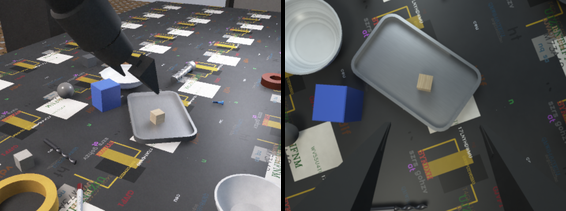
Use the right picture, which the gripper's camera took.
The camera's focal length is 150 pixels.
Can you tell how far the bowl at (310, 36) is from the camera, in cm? 27.4 cm
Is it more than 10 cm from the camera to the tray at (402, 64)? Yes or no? yes
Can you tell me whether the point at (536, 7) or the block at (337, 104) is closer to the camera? the block at (337, 104)
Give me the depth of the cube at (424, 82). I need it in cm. 24.2 cm
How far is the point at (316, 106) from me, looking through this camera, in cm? 21.3 cm
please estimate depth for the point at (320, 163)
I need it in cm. 26.6 cm
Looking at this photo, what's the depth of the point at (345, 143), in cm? 26.6 cm
